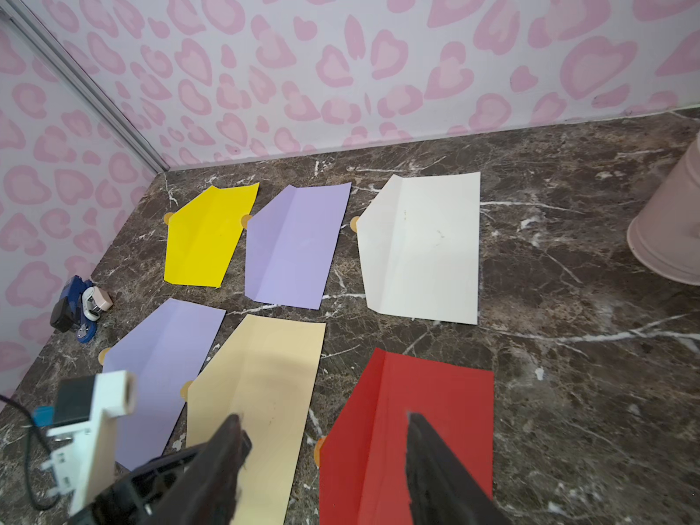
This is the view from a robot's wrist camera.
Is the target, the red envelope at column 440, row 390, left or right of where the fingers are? right
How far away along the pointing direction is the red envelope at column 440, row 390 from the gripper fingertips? 16.0 centimeters
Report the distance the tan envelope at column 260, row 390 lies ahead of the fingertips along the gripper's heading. 20.7 centimeters
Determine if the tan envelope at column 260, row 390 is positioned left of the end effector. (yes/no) yes
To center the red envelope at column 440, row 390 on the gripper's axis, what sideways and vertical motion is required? 12.4 centimeters to the right and 16.3 centimeters down
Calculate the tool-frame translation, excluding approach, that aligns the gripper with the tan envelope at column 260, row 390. 8.1 centimeters to the left and 21.8 centimeters down
